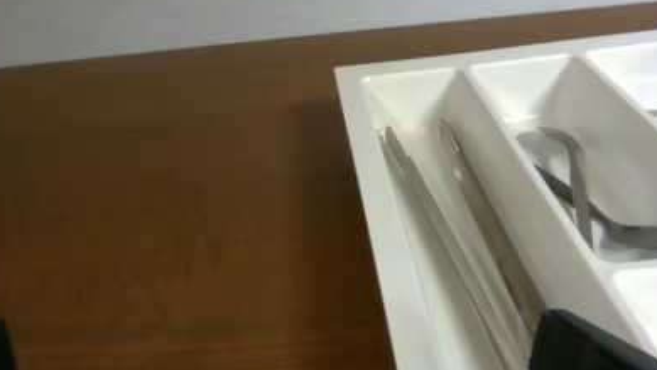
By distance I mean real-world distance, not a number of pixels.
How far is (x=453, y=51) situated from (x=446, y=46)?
1.5 centimetres

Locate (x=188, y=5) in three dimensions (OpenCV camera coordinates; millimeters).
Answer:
(-151, -193, 569)

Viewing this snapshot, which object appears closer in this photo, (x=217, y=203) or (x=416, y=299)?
(x=416, y=299)

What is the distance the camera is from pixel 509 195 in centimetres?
33.0

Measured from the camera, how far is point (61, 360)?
0.282 m

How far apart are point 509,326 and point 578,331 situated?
0.694ft

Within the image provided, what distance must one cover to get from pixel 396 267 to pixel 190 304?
124 mm

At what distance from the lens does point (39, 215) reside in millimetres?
378

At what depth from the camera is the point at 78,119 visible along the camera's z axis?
1.596 ft

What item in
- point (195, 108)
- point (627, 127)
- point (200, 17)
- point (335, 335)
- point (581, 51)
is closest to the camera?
point (335, 335)

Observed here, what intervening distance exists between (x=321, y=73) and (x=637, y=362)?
0.465 m

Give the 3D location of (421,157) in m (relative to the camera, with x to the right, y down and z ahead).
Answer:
(0.066, -0.020, 0.405)

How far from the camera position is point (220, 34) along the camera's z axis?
58.8 centimetres

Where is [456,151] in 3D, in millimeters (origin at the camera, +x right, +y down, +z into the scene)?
(90, -24, 398)

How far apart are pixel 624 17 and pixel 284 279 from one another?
0.462 meters

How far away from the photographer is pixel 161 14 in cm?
57.1

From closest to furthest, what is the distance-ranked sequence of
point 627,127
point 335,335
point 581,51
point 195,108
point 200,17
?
point 335,335 → point 627,127 → point 581,51 → point 195,108 → point 200,17

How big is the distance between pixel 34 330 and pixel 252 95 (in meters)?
0.275

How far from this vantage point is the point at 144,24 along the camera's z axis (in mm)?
576

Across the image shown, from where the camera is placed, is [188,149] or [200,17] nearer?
[188,149]

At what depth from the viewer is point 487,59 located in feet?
1.346

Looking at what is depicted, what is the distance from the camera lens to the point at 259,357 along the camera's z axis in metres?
0.280

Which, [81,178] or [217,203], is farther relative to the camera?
[81,178]
